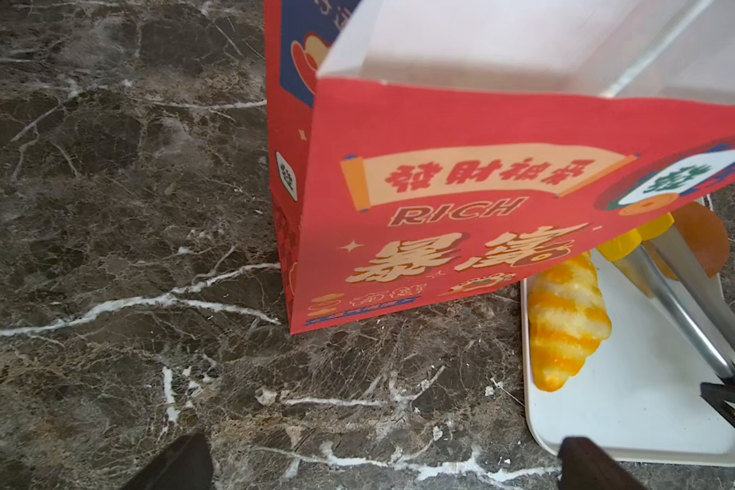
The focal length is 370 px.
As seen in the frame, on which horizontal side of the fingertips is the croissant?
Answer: right
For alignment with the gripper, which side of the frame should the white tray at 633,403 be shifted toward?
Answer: left
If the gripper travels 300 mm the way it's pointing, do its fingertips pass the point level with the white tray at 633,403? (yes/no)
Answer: yes
